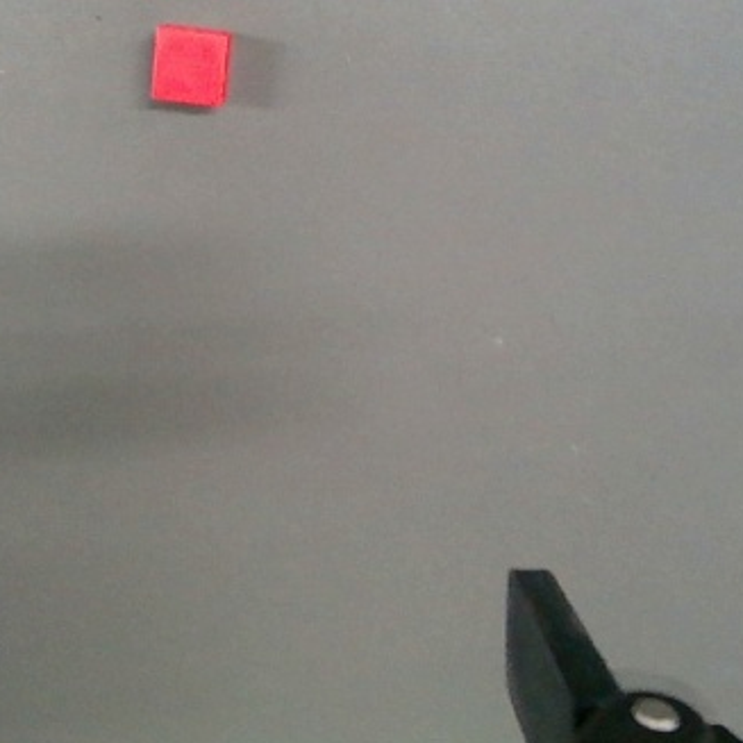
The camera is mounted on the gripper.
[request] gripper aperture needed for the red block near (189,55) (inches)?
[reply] roughly 1.5 in
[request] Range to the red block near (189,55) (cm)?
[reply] roughly 44.2 cm
